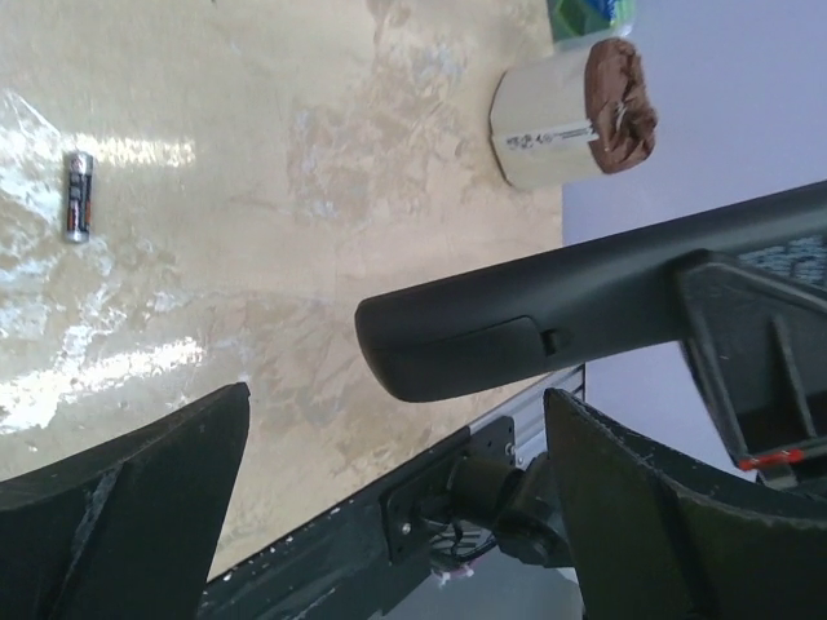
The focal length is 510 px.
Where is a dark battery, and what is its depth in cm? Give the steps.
Position in the image: (79, 200)
Edge pixels: (77, 242), (80, 153)
Span in pixels = sqrt((80 - 77)^2 + (242 - 153)^2) = 89 px
Actual span: about 4.2 cm
Depth = focal length * actual span / span in pixels = 510 * 4.2 / 89 = 24.1 cm
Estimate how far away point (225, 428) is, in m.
0.129
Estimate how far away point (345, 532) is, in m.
0.400
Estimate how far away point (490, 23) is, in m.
0.479
